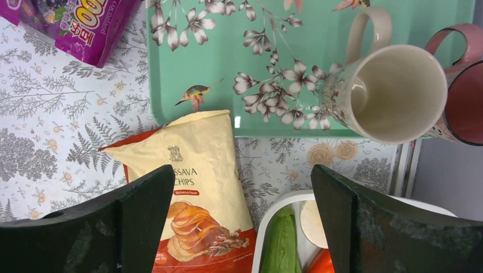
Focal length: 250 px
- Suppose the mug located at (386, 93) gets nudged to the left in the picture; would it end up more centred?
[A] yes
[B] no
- [A]
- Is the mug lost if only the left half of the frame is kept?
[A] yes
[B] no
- [A]
